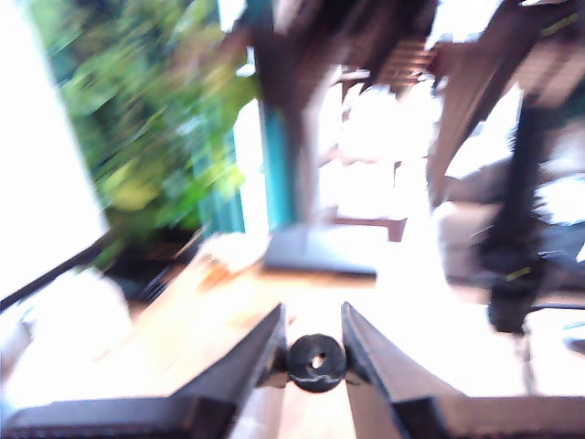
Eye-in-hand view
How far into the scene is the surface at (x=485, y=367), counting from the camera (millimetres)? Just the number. 502
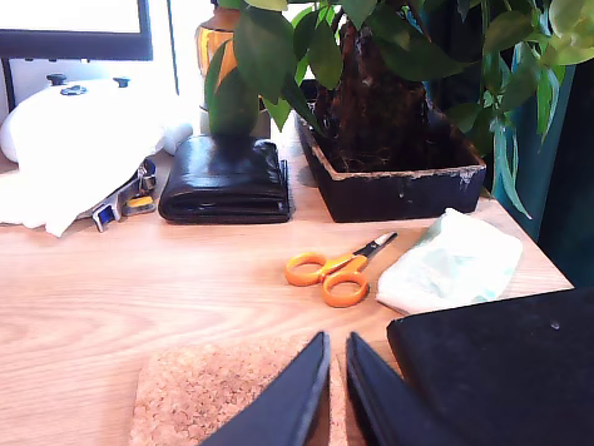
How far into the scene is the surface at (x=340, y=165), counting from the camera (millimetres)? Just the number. 452
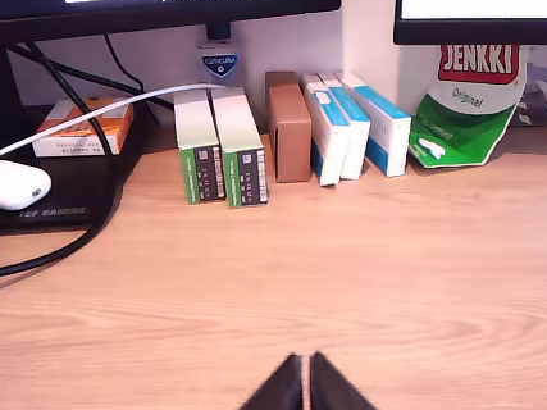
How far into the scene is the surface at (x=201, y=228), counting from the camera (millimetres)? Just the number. 433
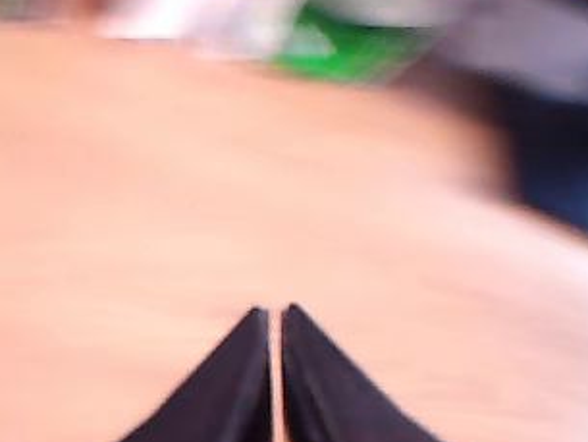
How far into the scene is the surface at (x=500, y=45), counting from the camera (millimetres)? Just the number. 614
